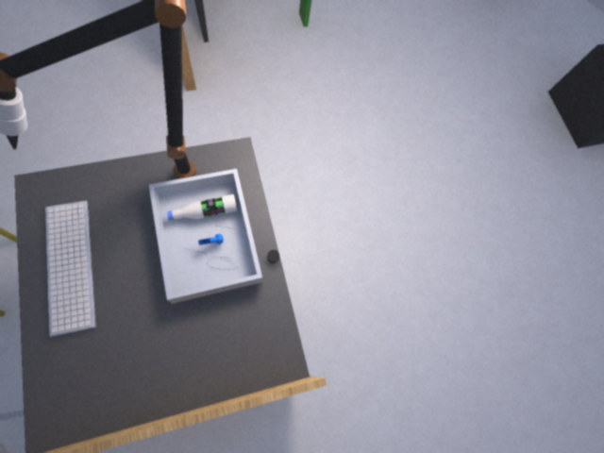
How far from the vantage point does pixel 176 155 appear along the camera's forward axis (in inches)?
50.06

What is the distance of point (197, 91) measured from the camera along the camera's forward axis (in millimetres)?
2535

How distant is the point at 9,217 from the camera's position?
2139mm

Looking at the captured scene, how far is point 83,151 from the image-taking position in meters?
2.313

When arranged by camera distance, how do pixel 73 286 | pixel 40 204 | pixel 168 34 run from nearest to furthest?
pixel 168 34
pixel 73 286
pixel 40 204

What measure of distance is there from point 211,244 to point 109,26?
738 mm

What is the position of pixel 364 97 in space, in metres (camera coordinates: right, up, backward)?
(0.420, 0.862, -2.661)

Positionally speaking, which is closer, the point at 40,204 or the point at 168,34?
the point at 168,34

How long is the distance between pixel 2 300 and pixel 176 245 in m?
1.288

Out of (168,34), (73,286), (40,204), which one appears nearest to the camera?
(168,34)

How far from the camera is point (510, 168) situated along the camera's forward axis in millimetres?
2599

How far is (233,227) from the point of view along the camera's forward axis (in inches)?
55.29

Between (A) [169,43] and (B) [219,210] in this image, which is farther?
(B) [219,210]

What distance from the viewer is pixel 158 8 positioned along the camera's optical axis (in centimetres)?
76.7

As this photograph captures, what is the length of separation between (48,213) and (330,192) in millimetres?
1486

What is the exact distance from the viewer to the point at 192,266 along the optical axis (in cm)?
134.3

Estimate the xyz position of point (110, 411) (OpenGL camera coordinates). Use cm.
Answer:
(-56.5, -54.8, -117.6)

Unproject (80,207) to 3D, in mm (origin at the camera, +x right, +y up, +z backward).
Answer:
(-754, 66, -1355)

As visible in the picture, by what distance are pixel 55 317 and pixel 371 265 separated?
5.117 feet

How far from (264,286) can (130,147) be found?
4.910 feet

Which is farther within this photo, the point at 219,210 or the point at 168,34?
the point at 219,210

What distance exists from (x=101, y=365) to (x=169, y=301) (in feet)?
0.894

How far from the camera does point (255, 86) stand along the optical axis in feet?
8.514
